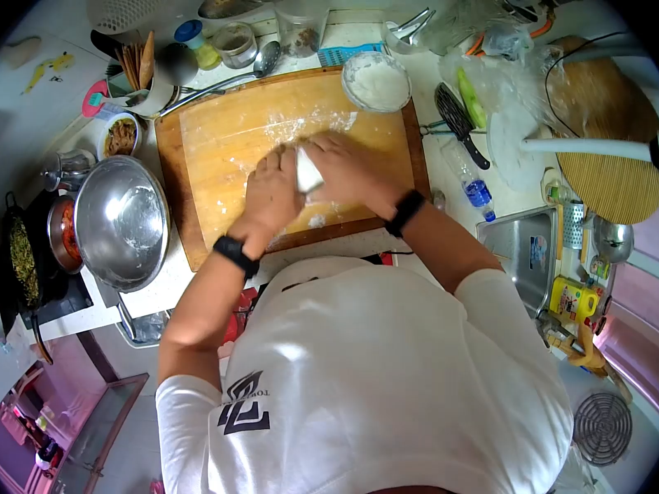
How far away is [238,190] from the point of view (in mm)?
470

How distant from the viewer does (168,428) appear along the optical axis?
16.8 centimetres

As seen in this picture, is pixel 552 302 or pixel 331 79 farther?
pixel 552 302

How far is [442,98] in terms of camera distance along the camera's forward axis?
0.496 metres

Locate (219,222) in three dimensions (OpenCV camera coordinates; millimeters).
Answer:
(-221, -53, 480)

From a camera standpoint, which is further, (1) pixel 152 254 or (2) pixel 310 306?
(1) pixel 152 254

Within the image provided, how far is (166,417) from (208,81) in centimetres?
61.9

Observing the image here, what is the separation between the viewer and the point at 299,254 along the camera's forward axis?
0.572m

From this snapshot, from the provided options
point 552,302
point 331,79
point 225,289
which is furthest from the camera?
point 552,302

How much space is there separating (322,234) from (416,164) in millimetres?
260

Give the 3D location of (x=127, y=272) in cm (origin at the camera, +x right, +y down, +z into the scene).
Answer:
(-50.1, 5.2, 48.1)

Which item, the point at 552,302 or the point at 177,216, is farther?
the point at 552,302

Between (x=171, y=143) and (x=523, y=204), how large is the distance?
3.197ft

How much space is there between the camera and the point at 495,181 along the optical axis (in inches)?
22.76

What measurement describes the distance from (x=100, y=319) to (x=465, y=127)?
1180mm

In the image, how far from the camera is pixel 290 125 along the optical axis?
0.455 metres

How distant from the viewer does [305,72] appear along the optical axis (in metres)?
0.445

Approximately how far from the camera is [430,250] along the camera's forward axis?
335mm

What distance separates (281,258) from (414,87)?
532 mm

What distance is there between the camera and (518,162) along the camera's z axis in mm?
556

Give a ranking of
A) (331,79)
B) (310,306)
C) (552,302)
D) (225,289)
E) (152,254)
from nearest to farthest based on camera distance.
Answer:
(310,306), (225,289), (331,79), (152,254), (552,302)

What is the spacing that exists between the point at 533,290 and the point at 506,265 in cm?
17.5

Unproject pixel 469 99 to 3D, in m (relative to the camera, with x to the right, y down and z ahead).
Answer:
(0.348, -0.374, 0.481)
